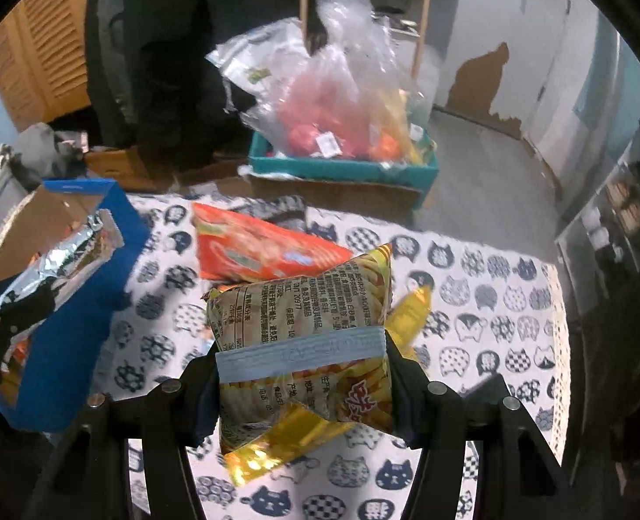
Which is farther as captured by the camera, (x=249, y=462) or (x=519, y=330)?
(x=519, y=330)

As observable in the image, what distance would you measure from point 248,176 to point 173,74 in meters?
0.289

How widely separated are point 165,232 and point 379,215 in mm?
412

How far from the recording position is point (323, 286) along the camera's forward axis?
9.3 cm

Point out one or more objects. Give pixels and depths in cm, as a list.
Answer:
- tabletop (467, 290): 30.9 cm
- red bag (253, 247): 22.9 cm
- puffy yellow chip bag (301, 315): 8.6 cm

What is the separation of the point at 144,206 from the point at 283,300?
1.245 feet

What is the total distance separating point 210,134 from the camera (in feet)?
2.085

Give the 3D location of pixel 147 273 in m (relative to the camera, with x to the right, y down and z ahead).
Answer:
(-0.215, 0.016, 0.288)

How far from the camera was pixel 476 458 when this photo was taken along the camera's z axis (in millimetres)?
206

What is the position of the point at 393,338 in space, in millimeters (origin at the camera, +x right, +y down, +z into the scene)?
(68, 71, 233)

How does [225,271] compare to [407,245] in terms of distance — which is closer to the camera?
[225,271]

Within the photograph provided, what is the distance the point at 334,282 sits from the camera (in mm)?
94

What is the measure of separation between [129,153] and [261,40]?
0.581 meters

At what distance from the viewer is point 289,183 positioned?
480mm

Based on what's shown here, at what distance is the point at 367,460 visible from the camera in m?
0.215

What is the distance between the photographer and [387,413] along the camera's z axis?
0.079m

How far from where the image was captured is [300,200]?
317 millimetres
